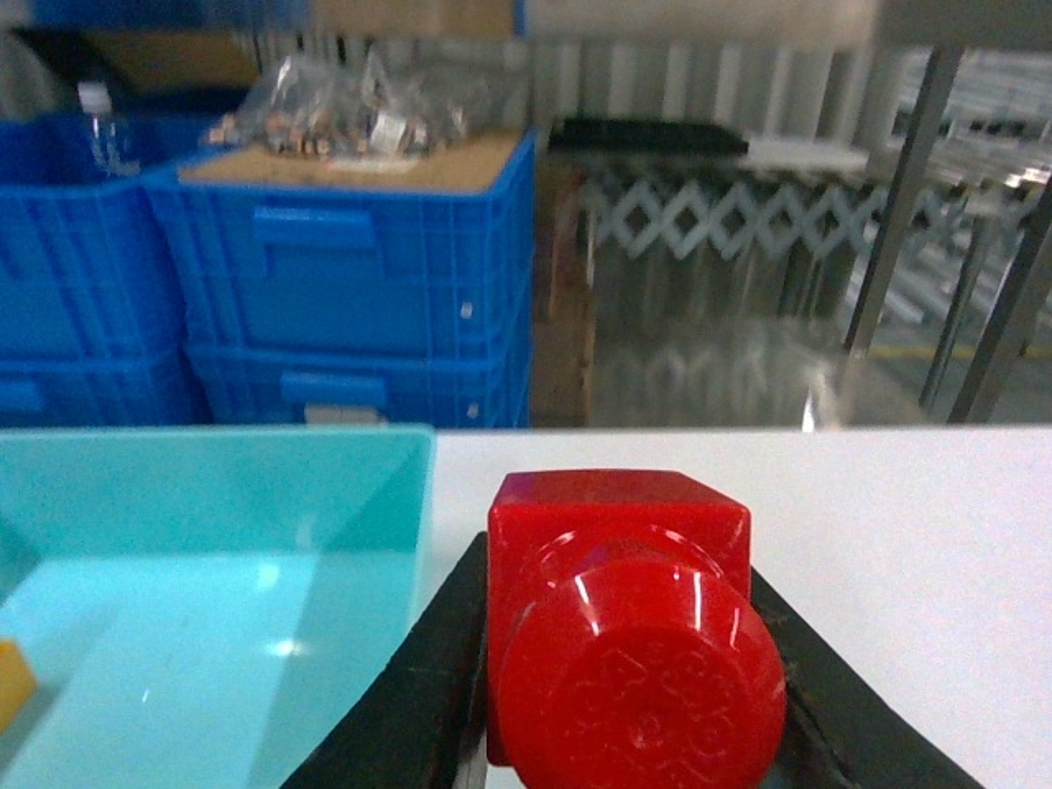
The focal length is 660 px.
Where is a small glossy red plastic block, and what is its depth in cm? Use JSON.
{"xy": [636, 674], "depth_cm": 6.2}
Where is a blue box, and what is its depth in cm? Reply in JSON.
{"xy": [209, 587], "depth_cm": 43.5}
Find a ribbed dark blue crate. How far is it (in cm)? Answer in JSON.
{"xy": [352, 272], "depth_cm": 59.6}
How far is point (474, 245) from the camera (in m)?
0.579
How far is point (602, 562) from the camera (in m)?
0.068
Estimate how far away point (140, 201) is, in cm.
57.7
